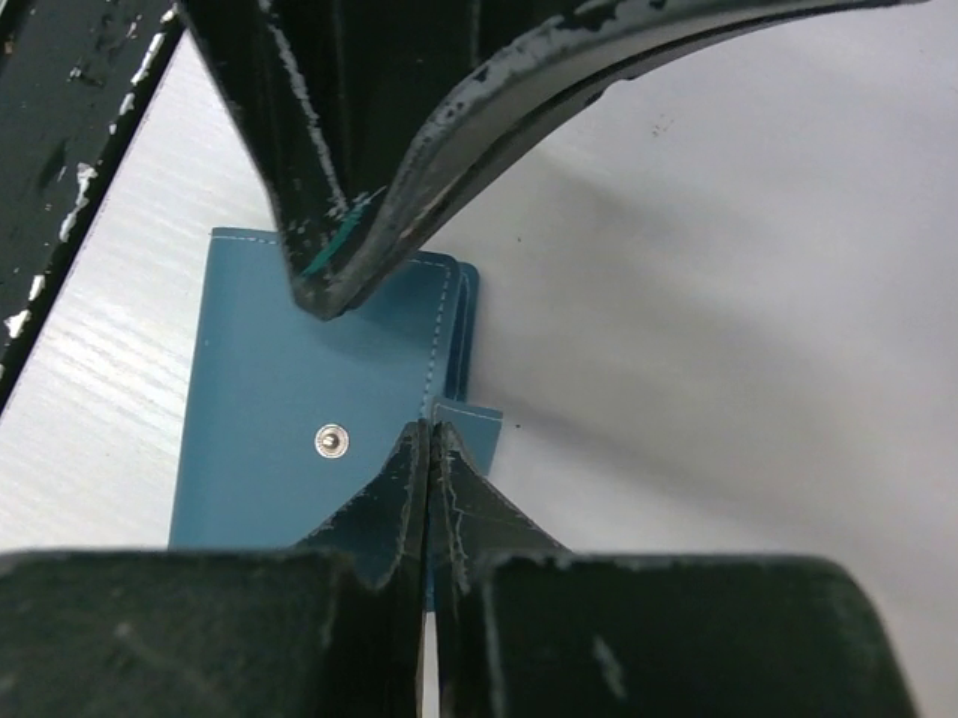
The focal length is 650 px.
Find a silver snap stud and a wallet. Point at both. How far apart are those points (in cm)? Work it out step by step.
Silver snap stud: at (331, 434), depth ≈ 16.0 cm
Wallet: at (310, 388), depth ≈ 16.2 cm
Difference across the image ≈ 1.3 cm
Depth difference = 16.2 − 16.0 = 0.2 cm
Total distance = √(difference across the image² + depth difference²) = √(1.3² + 0.2²) = 1.3 cm
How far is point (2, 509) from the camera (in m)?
0.195
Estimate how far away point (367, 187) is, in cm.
11.4
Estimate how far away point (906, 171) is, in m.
0.195
